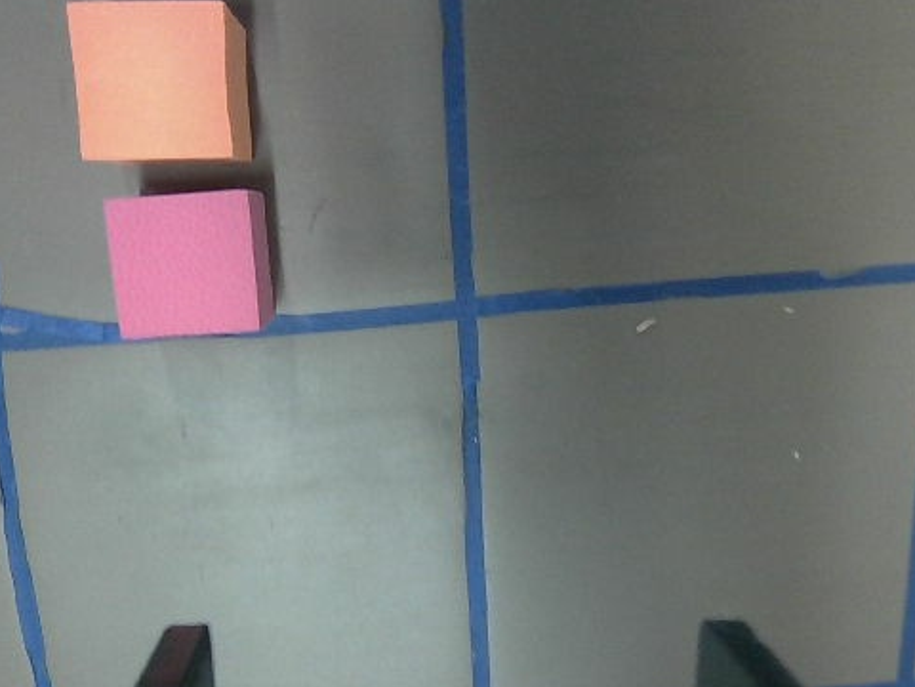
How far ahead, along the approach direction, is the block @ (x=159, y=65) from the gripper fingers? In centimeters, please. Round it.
23
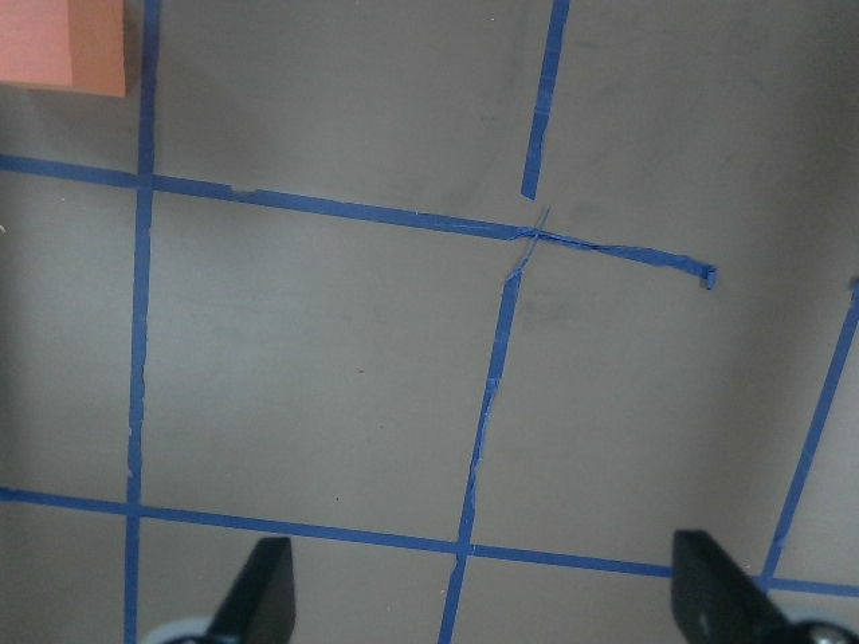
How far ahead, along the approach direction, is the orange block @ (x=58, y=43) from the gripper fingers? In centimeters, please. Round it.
18
